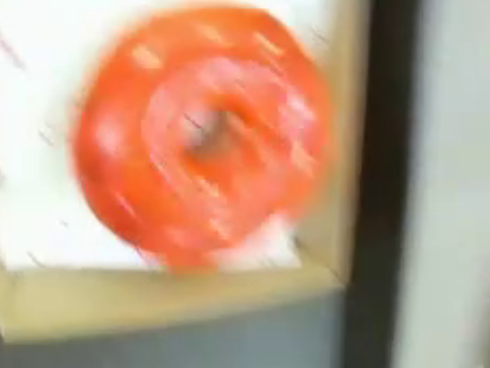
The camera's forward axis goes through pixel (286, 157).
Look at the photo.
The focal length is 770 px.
**Question:** Report x, y, z in centimeters for the glossy red donut, relative to the camera, with axes x right, y down, z forward.
**Answer:** (-3.3, 1.3, 26.0)

